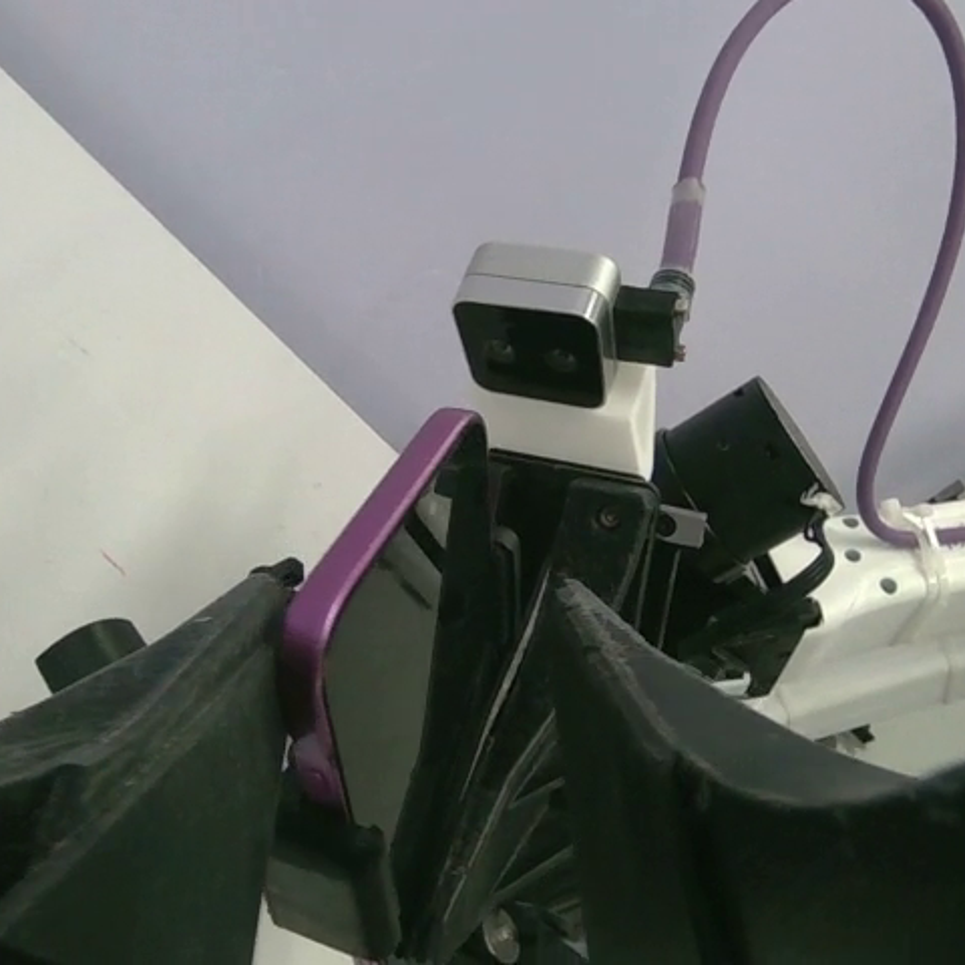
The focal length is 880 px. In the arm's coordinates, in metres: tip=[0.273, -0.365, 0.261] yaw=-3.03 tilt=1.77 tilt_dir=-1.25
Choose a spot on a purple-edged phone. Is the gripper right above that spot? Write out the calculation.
Purple-edged phone: at (368, 612)
Going straight down, the gripper lands: left of the image
Gap right in the image ≈ -0.007 m (measured parallel to the ground, though from here the point appears right of the landing spot)
Gap up in the image ≈ -0.010 m
Image right, in the arm's axes = (cos(yaw), sin(yaw)) = (cos(-3.03), sin(-3.03)) = (-0.994, -0.111)
Image up, in the arm's axes = (-sin(yaw), cos(yaw)) = (0.111, -0.994)
Move = gap right · image right + gap up · image up = -0.007 · (-0.994, -0.111) + (-0.010) · (0.111, -0.994) = (0.006, 0.011) m
Target = tip + move = (0.273, -0.365) + (0.006, 0.011) = (0.279, -0.354) m
Length of the move = √(0.006² + 0.011²) = 0.013 m
Lined up (within 0.02 m)? 0.013 < 0.02, so yes
